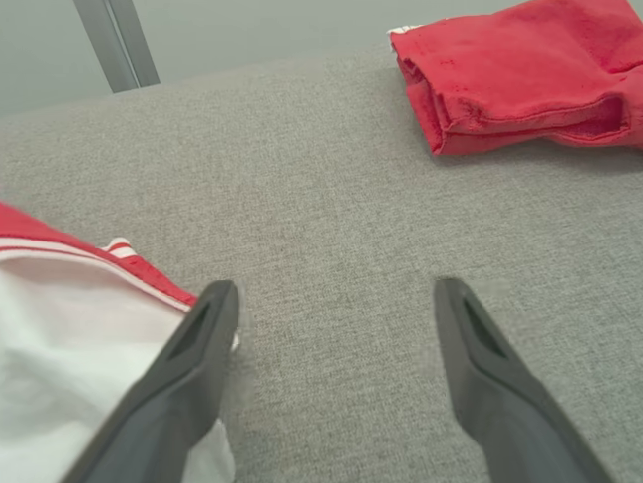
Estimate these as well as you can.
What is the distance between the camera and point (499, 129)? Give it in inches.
9.6in

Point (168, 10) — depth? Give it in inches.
24.6in

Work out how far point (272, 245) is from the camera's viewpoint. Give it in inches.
8.9in

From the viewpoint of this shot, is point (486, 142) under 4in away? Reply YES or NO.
NO

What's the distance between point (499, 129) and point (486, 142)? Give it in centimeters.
1.0cm

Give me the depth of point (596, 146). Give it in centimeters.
23.8cm

